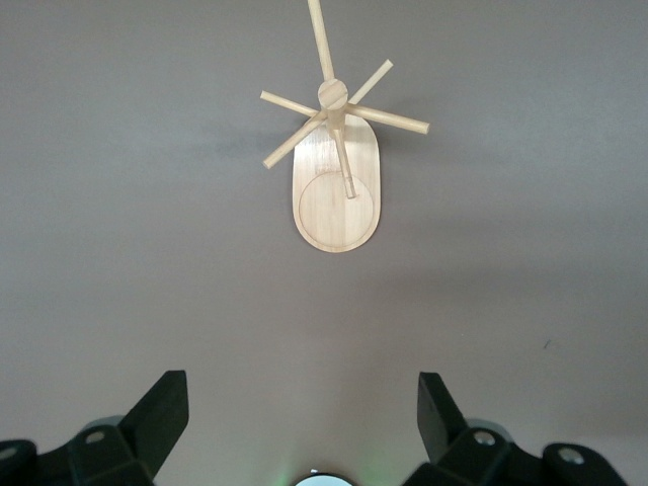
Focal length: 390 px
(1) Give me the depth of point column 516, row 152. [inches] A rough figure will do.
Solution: Roughly 24 inches
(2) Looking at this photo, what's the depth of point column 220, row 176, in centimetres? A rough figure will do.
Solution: Roughly 63 centimetres
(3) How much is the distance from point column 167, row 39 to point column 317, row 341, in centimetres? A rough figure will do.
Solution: Roughly 54 centimetres
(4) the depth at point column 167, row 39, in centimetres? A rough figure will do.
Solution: Roughly 59 centimetres
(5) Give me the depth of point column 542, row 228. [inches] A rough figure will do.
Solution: Roughly 25 inches
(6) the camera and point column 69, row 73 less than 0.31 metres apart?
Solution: No
